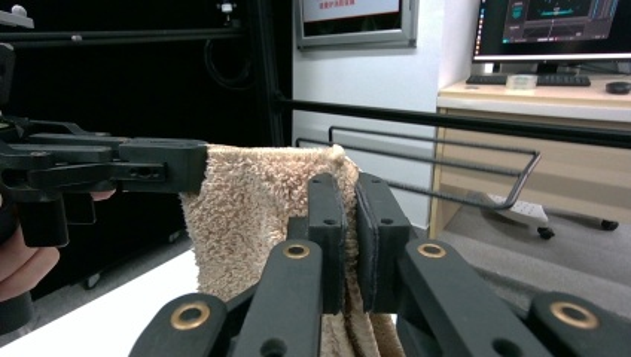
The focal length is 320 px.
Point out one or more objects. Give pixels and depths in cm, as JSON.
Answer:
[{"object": "cloth", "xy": [253, 207], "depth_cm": 14.3}]

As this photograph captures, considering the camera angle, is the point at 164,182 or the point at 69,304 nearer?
the point at 164,182

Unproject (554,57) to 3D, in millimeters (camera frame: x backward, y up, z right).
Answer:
(-1365, 515, 1019)

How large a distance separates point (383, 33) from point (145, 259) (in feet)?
5.09

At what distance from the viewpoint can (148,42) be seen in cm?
114.0

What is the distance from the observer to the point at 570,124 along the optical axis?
1063 millimetres

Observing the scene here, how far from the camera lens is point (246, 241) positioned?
15.3cm

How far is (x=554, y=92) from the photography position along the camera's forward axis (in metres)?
1.13

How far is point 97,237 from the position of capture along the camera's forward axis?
142.7cm

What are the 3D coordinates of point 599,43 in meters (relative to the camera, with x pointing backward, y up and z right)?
(-1.260, 0.527, 1.113)

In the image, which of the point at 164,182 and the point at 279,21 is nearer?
the point at 164,182

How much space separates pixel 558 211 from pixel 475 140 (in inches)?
34.27

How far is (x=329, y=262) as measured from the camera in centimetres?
7.6

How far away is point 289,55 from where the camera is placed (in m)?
1.51

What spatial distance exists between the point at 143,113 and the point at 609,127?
1.64 meters

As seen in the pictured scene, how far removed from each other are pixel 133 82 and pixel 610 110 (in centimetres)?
162.8

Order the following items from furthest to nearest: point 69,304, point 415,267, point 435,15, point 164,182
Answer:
point 69,304
point 435,15
point 164,182
point 415,267

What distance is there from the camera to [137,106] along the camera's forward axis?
1.27 meters
